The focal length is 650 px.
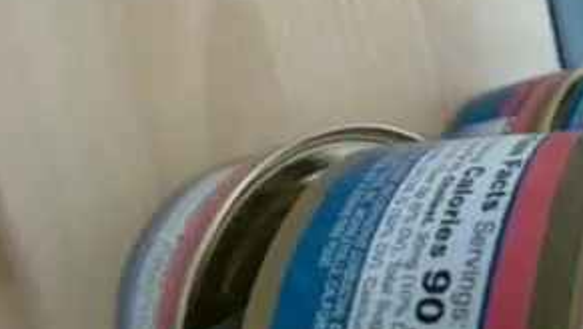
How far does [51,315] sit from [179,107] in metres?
0.055

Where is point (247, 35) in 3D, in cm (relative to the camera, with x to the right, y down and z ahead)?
(-1.0, -3.2, 17.3)

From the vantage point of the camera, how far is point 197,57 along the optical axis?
0.165 meters

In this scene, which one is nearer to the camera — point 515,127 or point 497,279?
point 497,279

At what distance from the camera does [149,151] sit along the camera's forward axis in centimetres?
15.7

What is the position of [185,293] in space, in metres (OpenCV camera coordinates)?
(-0.020, 0.024, 0.124)

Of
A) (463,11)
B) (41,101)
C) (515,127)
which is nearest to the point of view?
(41,101)

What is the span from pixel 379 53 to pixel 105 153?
86mm

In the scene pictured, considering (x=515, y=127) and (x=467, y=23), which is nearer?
(x=515, y=127)

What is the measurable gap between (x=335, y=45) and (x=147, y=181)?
67 mm

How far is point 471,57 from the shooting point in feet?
0.711

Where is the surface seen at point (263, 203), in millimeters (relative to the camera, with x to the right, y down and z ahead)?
(-5, 8, 129)

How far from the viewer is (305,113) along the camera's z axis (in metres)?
0.181

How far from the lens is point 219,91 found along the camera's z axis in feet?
0.550

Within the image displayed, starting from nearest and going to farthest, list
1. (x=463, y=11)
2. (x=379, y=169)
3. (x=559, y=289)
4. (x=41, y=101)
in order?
(x=559, y=289) < (x=379, y=169) < (x=41, y=101) < (x=463, y=11)

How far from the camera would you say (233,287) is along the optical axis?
124 mm

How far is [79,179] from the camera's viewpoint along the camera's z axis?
5.85 inches

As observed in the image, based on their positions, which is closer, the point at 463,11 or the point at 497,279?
the point at 497,279

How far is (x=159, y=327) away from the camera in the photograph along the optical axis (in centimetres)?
13.0

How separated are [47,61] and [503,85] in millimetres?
147

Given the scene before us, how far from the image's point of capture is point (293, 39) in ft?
0.592

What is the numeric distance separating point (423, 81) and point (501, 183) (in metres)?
0.127

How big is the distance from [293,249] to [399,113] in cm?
11.8
